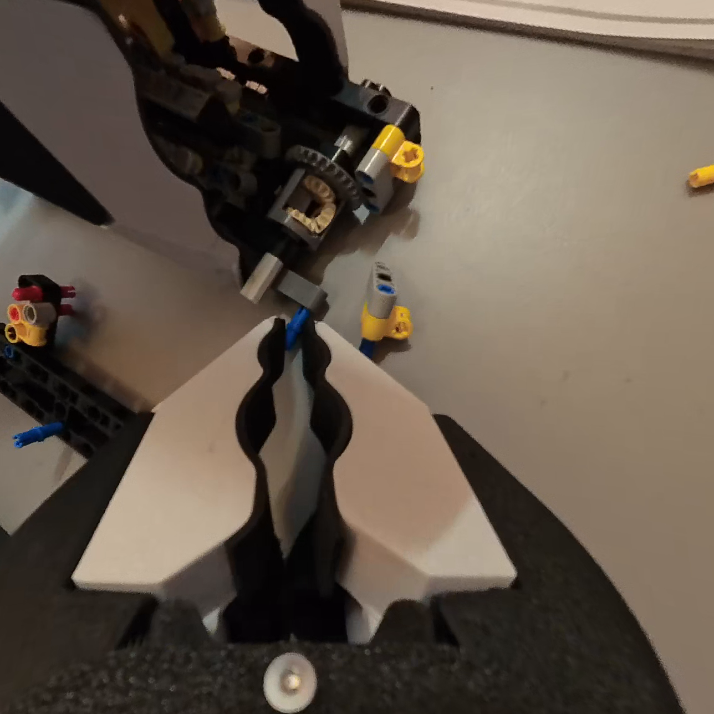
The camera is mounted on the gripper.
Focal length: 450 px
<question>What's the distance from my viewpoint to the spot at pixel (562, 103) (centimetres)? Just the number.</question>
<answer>15.5</answer>
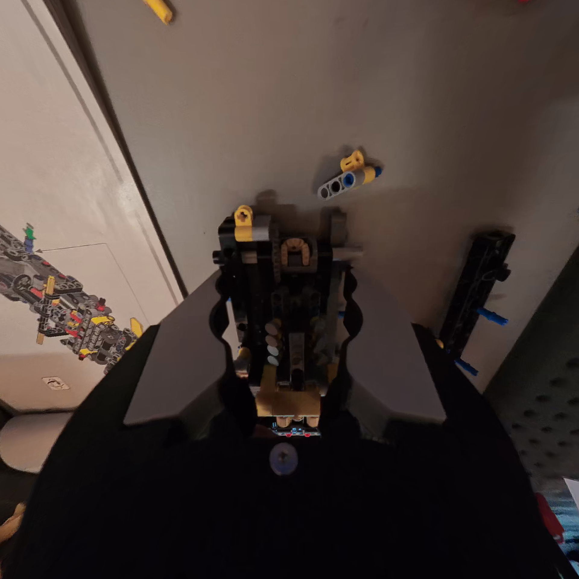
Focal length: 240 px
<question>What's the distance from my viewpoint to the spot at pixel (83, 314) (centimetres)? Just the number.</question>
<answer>16.5</answer>
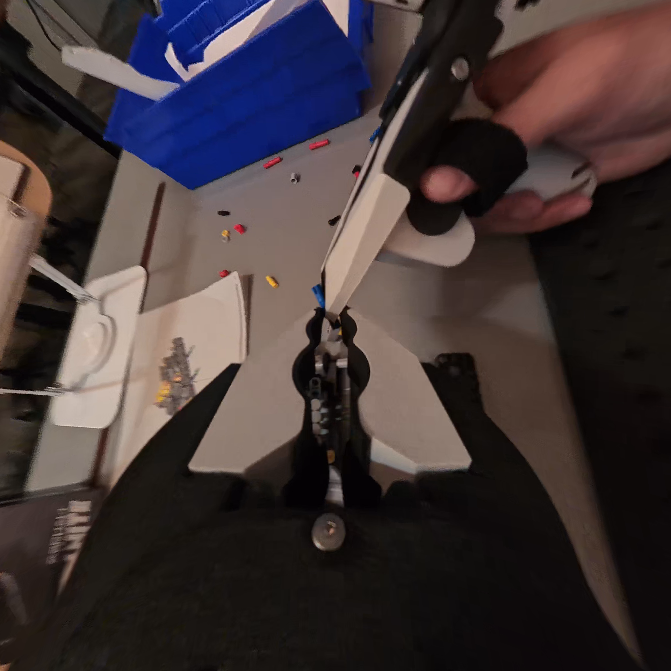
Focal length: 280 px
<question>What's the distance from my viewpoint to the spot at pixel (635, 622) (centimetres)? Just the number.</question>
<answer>13.0</answer>
